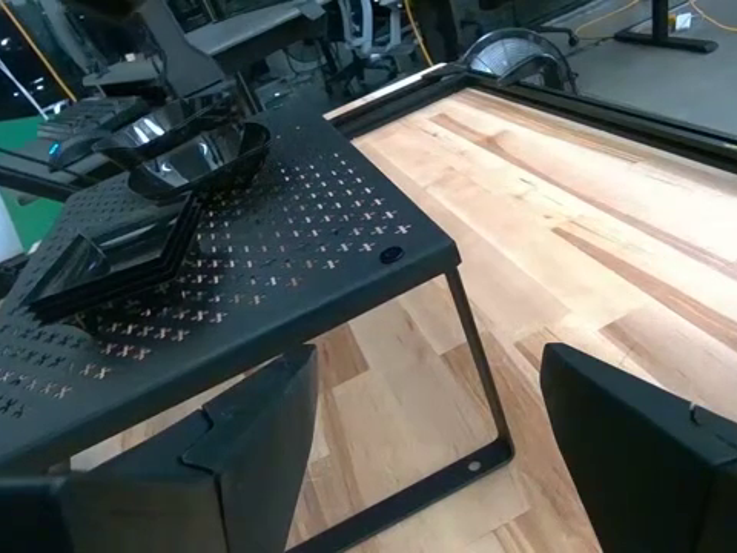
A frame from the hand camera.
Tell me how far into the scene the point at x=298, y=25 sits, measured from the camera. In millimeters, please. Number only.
1100

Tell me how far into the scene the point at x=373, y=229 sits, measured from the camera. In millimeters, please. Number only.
206

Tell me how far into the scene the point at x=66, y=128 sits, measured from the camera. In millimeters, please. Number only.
1048

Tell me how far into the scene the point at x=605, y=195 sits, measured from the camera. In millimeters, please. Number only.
405

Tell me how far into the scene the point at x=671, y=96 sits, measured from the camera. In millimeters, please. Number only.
2428

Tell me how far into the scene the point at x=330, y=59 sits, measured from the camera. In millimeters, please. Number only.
3536

